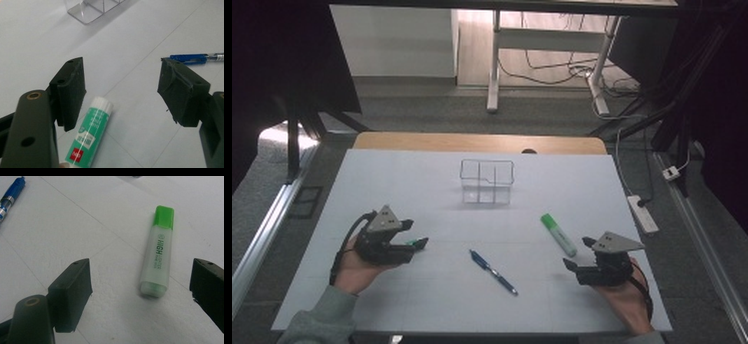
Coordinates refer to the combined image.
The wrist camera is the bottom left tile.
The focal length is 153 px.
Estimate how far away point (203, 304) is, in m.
0.087
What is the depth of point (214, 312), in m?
0.078
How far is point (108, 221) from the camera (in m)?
0.191
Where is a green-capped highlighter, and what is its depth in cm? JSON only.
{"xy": [159, 256], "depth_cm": 14.8}
